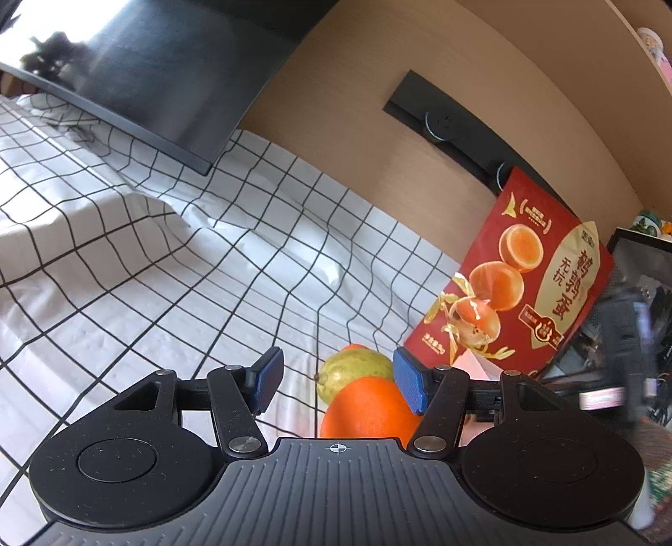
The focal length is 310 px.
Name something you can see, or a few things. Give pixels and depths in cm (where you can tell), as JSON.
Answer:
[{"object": "dark monitor", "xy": [139, 72], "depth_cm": 28.1}, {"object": "wooden wall", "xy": [378, 84], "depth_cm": 43.5}, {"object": "pear", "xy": [355, 372]}, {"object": "checked tablecloth", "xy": [168, 273], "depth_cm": 28.2}]

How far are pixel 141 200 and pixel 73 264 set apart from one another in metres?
0.123

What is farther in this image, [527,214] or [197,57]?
[527,214]

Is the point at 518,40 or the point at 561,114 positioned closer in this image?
the point at 518,40

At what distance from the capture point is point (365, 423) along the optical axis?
0.532 ft

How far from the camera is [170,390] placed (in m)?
0.078

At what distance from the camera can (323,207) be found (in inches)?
19.15

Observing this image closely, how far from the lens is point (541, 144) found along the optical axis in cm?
45.7

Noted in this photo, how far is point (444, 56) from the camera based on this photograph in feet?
1.373

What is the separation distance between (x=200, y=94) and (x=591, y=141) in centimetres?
72.2

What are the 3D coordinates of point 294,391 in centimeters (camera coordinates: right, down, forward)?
(-3.5, 9.3, 24.3)

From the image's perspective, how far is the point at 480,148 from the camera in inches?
17.79

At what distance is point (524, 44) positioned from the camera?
1.273 ft

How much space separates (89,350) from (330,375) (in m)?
0.175

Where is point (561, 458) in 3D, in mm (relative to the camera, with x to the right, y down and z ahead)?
(47, 38, 45)

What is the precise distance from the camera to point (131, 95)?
0.288 metres

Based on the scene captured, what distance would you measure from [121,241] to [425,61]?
51.2 centimetres

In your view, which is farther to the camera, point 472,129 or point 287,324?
point 472,129
